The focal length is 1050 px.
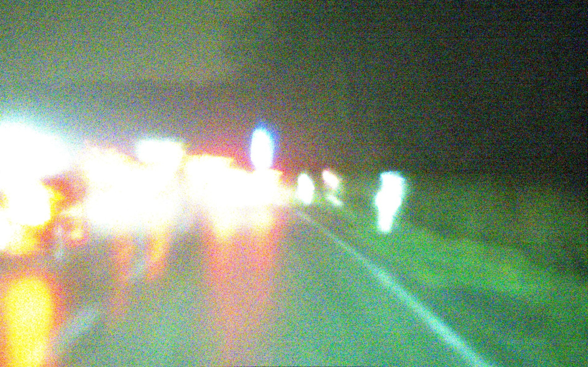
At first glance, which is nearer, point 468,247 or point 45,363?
point 45,363

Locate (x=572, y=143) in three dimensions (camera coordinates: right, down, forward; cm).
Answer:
(512, -65, 1913)

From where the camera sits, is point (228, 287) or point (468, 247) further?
point (468, 247)

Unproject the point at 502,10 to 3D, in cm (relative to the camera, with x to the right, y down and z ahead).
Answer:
(718, -574, 3573)

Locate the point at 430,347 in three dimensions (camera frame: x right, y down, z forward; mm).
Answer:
(1174, 1415, 8893)

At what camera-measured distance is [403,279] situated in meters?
14.2

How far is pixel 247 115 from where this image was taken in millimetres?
70333

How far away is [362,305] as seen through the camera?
11.7 meters

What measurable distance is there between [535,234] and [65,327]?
11989 millimetres

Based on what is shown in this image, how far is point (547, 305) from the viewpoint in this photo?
12.0 metres

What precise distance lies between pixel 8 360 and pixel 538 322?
527cm

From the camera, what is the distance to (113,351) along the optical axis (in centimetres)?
871

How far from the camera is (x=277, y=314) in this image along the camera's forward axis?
1093 centimetres

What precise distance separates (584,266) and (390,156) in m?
28.2

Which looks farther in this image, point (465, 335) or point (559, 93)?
point (559, 93)

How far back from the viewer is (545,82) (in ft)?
86.7

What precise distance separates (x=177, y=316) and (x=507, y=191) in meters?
14.1

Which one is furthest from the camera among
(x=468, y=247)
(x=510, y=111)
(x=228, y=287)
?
(x=510, y=111)

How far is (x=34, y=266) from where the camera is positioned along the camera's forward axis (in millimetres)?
14333

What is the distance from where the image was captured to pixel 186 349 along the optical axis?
874cm

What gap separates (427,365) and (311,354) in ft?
3.30

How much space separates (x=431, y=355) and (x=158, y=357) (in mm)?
2249

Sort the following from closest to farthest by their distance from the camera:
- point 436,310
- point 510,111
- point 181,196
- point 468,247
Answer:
point 436,310
point 468,247
point 510,111
point 181,196
